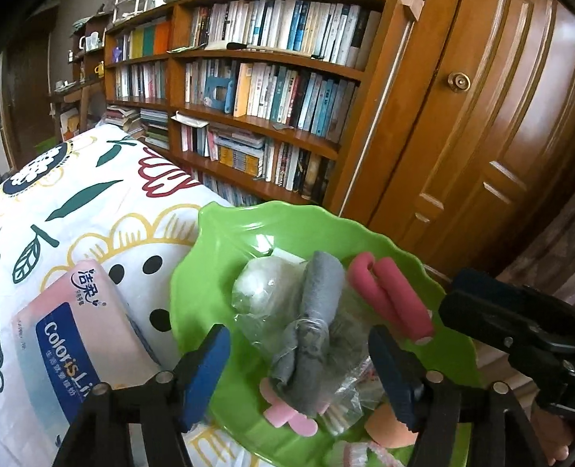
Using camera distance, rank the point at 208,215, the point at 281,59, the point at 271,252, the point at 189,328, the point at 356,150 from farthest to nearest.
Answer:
1. the point at 356,150
2. the point at 281,59
3. the point at 271,252
4. the point at 208,215
5. the point at 189,328

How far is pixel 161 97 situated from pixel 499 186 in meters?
1.512

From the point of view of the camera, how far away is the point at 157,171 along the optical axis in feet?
0.889

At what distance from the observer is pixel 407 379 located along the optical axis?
64 mm

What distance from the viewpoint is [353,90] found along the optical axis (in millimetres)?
613

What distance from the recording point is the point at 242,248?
177mm

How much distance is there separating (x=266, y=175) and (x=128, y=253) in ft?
2.682

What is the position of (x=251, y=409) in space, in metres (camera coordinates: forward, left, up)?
(0.108, 0.021, -0.095)

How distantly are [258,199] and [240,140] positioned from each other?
265 mm

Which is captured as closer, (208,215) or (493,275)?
(208,215)

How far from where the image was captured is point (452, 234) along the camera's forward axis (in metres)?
0.824

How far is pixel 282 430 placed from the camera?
4.09 inches

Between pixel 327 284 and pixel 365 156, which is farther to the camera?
pixel 365 156

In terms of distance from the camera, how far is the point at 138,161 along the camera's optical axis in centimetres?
28.3

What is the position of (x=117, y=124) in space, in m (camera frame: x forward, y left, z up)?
(1.130, 1.034, 0.699)

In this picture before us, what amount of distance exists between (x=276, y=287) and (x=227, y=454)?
111mm

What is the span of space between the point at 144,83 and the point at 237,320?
1.448 m

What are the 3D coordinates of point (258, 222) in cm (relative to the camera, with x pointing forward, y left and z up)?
(18.4, 2.2, 0.8)

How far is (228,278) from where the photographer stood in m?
0.165

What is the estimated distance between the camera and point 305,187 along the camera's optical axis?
893 millimetres

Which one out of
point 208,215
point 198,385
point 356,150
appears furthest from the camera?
point 356,150

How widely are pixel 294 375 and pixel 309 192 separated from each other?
32.60 inches

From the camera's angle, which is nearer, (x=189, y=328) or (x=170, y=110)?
(x=189, y=328)
